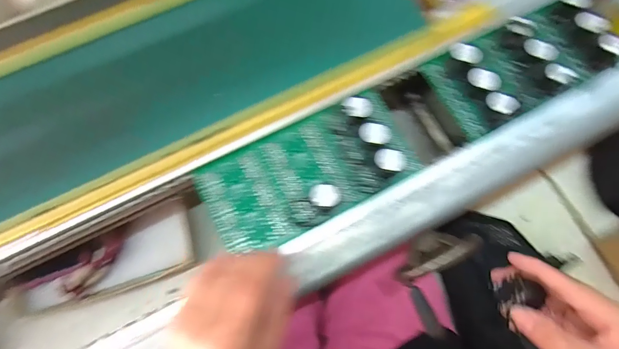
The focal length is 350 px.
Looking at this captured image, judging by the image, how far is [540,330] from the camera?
24.7 cm

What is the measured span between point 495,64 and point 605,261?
15.09 inches

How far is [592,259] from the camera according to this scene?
529mm

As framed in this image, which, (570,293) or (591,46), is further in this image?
(591,46)

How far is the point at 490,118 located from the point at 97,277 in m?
0.46

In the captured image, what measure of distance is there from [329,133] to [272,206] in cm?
9.3

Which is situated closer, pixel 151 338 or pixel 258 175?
pixel 151 338

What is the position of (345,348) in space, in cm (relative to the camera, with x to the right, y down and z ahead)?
(4.7, 22.6, 45.9)

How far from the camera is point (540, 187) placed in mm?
568

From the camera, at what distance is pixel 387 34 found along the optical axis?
1.280ft

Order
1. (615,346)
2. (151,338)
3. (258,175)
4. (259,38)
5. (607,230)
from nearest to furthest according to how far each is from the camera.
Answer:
(615,346), (151,338), (258,175), (259,38), (607,230)

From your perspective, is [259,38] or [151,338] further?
[259,38]

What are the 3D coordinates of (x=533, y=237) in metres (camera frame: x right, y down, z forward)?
(0.350, 0.098, 0.552)

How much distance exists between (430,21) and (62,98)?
0.39 m

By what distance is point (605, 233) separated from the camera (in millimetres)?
537

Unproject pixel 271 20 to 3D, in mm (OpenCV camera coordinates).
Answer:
(-42, -168, 387)

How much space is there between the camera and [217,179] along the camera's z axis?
1.136ft

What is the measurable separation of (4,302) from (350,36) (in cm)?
48.9

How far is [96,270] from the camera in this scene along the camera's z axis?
0.39 m

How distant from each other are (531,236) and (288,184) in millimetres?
433

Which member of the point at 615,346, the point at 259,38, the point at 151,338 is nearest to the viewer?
the point at 615,346

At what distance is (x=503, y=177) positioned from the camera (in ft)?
1.16

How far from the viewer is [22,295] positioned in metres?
0.40
